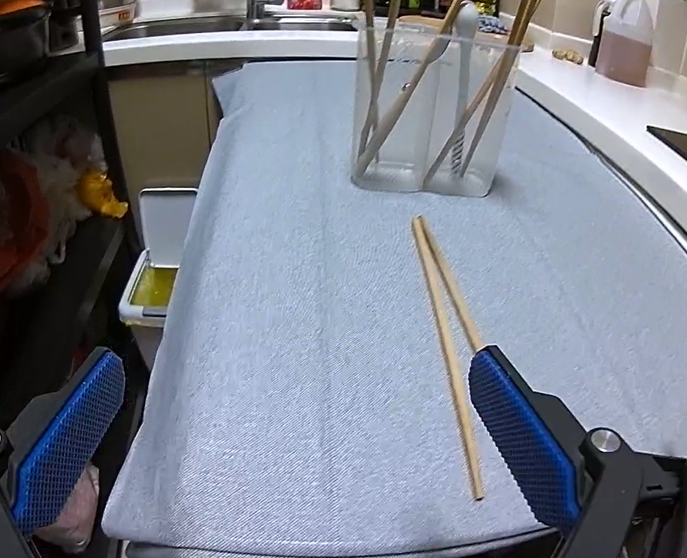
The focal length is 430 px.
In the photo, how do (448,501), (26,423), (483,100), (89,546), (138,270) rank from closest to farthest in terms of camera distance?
(26,423) → (448,501) → (483,100) → (89,546) → (138,270)

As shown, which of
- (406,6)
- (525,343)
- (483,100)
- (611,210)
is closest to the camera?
(525,343)

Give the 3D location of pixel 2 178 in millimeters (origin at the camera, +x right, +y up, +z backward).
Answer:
(-553, 149, -531)

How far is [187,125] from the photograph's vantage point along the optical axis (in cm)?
82.2

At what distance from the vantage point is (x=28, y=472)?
0.057 m

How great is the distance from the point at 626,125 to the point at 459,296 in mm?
449

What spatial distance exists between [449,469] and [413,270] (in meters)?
0.157

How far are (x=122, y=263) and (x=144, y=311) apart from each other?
145mm

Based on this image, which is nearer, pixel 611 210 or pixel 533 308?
pixel 533 308

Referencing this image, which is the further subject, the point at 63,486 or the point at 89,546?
the point at 89,546

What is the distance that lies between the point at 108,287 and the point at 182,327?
687 millimetres

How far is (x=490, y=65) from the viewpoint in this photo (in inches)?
12.88

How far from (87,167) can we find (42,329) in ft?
1.284

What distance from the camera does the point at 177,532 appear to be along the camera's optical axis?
0.535 feet

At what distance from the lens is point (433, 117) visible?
1.185 ft

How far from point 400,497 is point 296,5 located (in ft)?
4.259

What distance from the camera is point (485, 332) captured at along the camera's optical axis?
0.278 meters

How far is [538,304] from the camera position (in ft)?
0.982

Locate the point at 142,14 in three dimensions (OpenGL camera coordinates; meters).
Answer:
(-0.633, 0.838, -1.086)

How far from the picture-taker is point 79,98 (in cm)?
71.5

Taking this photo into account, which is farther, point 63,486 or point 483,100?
point 483,100

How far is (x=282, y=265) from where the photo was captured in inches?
12.36

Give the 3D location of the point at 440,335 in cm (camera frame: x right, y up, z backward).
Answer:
(6.2, -3.7, -27.4)
